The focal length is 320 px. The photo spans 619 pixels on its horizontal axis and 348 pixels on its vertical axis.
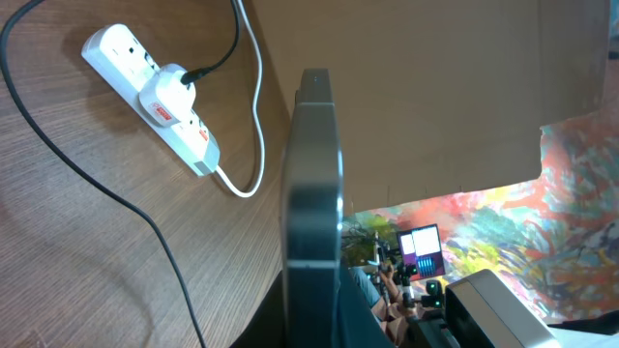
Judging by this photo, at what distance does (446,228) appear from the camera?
2591 millimetres

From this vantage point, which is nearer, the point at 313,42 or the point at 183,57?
the point at 183,57

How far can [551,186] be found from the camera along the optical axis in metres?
2.363

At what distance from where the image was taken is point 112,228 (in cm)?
30.0

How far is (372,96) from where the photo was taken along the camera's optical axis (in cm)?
85.3

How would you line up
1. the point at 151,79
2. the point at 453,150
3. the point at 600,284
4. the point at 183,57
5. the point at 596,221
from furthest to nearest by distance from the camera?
the point at 600,284 → the point at 596,221 → the point at 453,150 → the point at 183,57 → the point at 151,79

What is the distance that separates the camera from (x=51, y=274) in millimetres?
243

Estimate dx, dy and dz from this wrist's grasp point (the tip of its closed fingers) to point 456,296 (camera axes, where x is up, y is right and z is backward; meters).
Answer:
(-0.023, 0.070, -0.051)

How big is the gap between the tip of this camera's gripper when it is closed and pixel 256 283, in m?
0.488

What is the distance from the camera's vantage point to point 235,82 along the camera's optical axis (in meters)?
0.622

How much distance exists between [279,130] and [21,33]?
57.5 cm

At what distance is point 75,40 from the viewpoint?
0.303 meters

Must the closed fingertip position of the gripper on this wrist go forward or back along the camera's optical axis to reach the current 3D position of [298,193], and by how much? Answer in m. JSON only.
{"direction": "back", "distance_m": 0.044}

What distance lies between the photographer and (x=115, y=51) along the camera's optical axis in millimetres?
314

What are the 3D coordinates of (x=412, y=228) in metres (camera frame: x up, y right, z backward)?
(-0.441, 0.842, -2.573)

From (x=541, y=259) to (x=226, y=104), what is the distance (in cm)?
299.6

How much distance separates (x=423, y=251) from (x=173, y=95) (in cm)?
252.9

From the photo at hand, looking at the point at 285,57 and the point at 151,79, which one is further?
the point at 285,57

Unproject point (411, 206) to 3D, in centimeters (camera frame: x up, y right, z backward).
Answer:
(-25.9, 83.6, -258.1)

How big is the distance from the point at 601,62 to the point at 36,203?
1.084m

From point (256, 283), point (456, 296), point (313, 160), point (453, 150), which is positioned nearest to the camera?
point (313, 160)

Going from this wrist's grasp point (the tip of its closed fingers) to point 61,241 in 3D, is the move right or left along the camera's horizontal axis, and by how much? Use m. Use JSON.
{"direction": "left", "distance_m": 0.203}

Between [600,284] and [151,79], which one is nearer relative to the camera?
[151,79]

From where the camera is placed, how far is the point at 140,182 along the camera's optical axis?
1.132ft

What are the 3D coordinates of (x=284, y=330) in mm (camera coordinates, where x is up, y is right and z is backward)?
(-31, -5, -63)

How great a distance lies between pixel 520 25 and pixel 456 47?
0.484 ft

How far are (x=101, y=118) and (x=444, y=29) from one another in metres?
0.761
